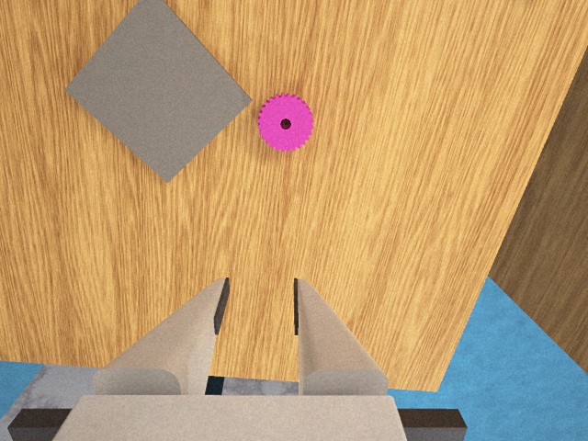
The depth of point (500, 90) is twenty-four centimetres.
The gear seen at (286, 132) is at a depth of twenty-three centimetres.
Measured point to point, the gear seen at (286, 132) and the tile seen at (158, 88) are nine centimetres apart.
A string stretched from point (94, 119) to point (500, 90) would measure twenty-eight centimetres.
